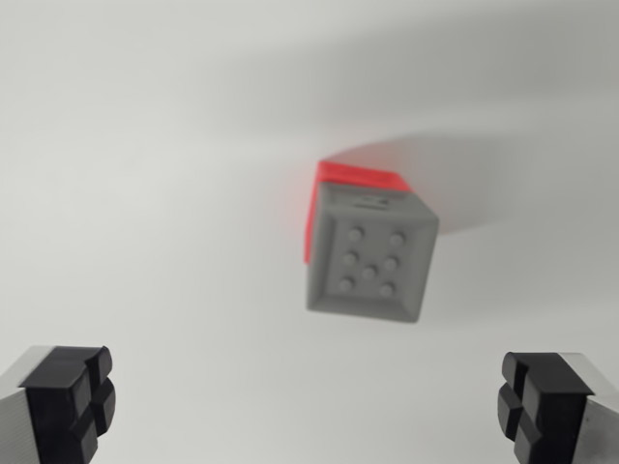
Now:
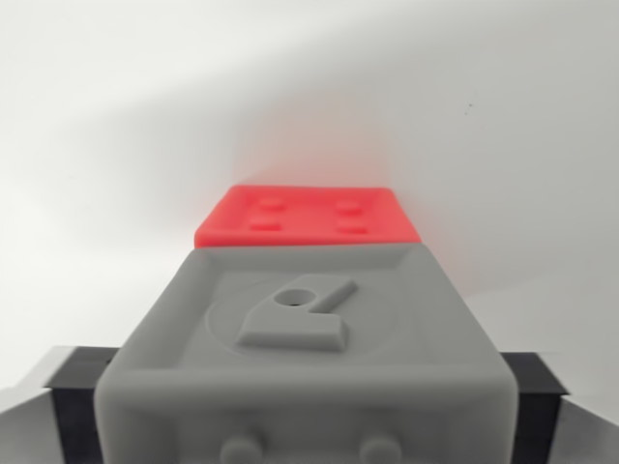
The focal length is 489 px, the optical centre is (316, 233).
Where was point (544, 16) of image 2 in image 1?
[482, 101]
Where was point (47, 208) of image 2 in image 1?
[223, 158]
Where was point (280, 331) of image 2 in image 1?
[367, 203]
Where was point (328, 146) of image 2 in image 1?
[370, 147]
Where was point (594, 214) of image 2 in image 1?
[496, 200]
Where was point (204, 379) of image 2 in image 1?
[348, 209]
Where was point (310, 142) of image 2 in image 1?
[362, 144]
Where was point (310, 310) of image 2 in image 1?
[375, 201]
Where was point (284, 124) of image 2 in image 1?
[351, 133]
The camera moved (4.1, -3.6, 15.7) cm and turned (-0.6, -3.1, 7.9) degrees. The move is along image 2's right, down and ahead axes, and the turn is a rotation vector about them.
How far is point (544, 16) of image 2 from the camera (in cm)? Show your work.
In image 1: (482, 101)
Lens distortion: small
Corrected for the turn = (482, 101) rotated by (0.6, 3.1, -7.9) degrees = (492, 69)
Parallax in y = 69 - 16 = 53 px
Pixels from centre = 69 - 233 = -164 px
Depth = (focal length × move down - pixels from centre × move ahead) / parallax = (489 × (-3.6) - (-164) × 15.7) / 53 = (-1760.4 - (-2574.8)) / 53 = 814.4 / 53 = 15.4 cm
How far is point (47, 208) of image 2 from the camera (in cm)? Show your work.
In image 1: (223, 158)
Lens distortion: small
Corrected for the turn = (223, 158) rotated by (0.6, 3.1, -7.9) degrees = (240, 165)
Parallax in x = 240 - 47 = 193 px
Pixels from centre = 240 - 316 = -76 px
Depth = (focal length × move right - pixels from centre × move ahead) / parallax = (489 × 4.1 - (-76) × 15.7) / 193 = (2004.9 - (-1193.2)) / 193 = 3198.1 / 193 = 16.6 cm
